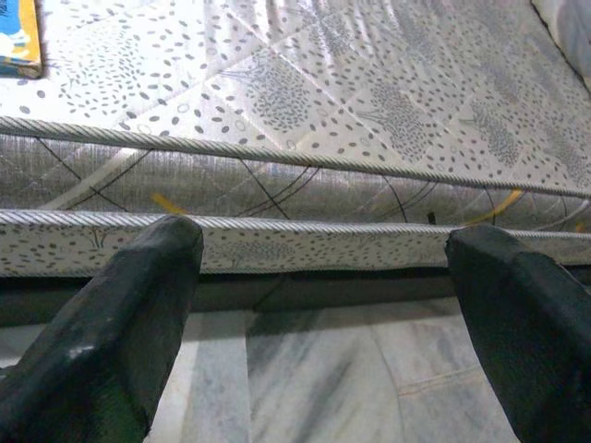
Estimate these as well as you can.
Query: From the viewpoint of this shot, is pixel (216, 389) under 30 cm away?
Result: No.
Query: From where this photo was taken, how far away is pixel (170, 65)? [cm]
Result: Seen from the camera, pixel (170, 65) lies at a depth of 33.4 cm.
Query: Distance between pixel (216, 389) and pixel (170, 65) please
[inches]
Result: Between pixel (216, 389) and pixel (170, 65), the distance is 19.9 in.
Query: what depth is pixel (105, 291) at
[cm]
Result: Along the camera's viewing axis, pixel (105, 291) is 6.2 cm out.
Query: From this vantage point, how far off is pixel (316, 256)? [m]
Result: Pixel (316, 256) sits 0.459 m from the camera.
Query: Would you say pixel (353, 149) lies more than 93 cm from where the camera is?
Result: No.
